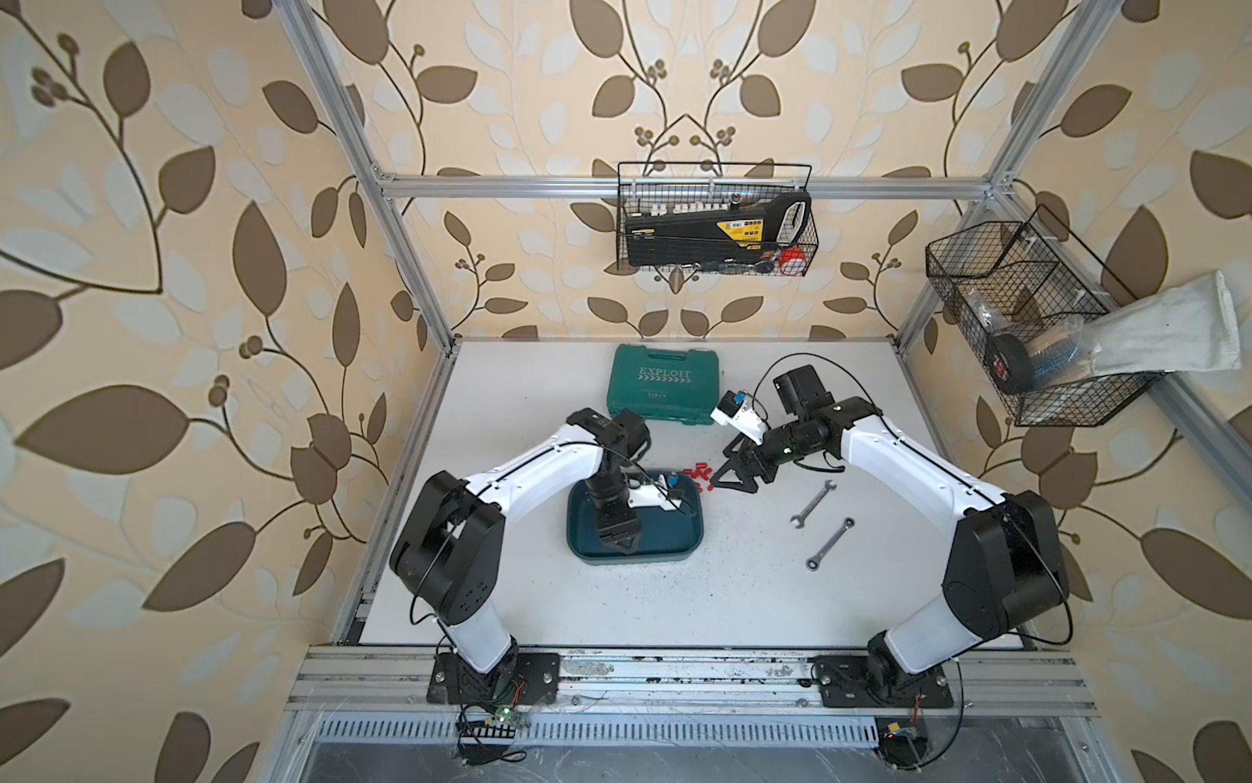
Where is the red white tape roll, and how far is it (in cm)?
(793, 260), 87.5 cm
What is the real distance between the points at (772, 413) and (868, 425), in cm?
16.5
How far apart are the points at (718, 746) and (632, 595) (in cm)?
24.9
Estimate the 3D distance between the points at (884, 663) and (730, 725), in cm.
24.5
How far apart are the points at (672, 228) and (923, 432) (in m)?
0.718
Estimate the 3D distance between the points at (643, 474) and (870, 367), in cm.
71.7
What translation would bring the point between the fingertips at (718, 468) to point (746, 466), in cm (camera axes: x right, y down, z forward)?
3.0, -1.8, -8.9
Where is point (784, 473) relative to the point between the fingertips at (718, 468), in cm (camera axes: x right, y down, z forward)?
9.2, -0.5, -7.3
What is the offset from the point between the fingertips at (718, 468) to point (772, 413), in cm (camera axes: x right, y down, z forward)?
7.1, -10.0, -8.2
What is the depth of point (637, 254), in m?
0.875
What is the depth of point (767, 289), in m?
1.148
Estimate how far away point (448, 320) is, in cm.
122.9
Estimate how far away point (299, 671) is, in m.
0.767
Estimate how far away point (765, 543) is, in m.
0.901
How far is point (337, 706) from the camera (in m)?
0.733
